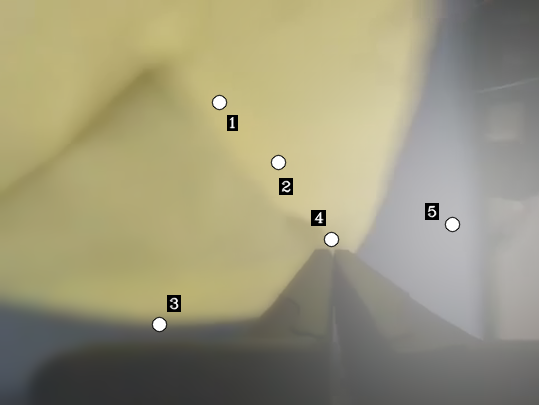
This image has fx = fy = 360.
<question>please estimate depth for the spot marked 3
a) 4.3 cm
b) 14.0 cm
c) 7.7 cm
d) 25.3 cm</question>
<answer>b</answer>
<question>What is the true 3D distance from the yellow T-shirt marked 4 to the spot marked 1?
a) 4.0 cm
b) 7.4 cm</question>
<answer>b</answer>
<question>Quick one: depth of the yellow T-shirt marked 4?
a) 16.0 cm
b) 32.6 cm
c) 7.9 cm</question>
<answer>a</answer>
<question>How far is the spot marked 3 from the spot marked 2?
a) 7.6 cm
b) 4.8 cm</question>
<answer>a</answer>
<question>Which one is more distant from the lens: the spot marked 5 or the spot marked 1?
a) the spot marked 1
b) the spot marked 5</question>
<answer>b</answer>
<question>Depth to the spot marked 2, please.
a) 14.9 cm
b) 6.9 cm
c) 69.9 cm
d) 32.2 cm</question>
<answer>a</answer>
